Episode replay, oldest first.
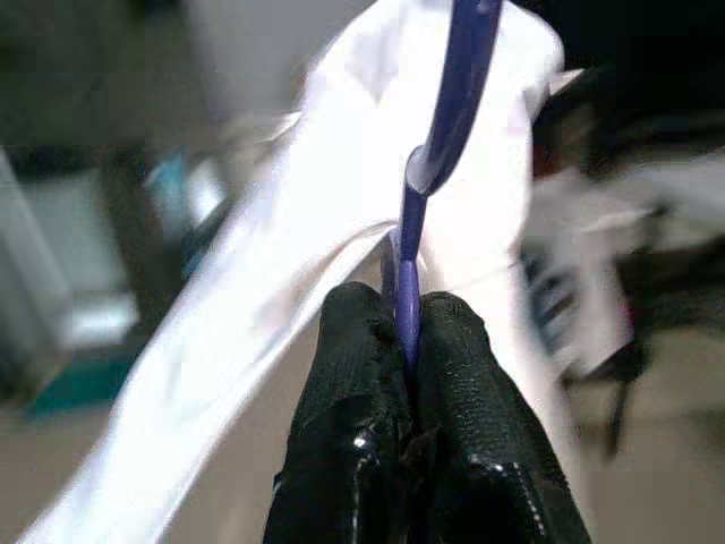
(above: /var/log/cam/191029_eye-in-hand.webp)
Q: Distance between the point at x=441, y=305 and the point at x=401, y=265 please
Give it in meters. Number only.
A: 0.013
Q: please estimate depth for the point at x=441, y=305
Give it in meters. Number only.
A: 0.082
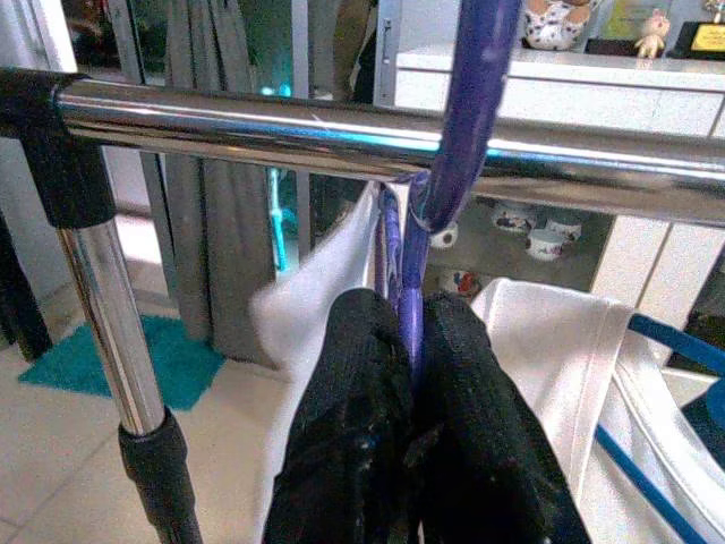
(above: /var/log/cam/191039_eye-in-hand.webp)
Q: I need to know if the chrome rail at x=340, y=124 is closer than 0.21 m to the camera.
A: yep
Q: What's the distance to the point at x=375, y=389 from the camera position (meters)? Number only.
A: 0.063
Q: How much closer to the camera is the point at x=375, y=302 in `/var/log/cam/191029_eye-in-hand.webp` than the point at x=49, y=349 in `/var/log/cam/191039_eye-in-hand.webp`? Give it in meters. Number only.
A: 1.202
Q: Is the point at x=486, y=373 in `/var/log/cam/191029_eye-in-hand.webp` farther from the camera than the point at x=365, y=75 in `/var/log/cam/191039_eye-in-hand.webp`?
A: nope
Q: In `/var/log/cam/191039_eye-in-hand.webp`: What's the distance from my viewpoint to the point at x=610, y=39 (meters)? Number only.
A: 0.806
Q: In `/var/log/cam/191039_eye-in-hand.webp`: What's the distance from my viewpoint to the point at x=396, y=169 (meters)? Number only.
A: 0.141
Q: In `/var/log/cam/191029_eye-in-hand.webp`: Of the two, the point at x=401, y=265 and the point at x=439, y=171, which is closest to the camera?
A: point at x=439, y=171
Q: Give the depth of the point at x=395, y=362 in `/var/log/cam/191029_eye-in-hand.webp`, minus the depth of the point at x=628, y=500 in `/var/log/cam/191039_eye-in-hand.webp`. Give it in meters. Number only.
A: -0.128
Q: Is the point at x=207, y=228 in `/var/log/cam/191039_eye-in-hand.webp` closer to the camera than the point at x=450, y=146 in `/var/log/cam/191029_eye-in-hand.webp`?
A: nope
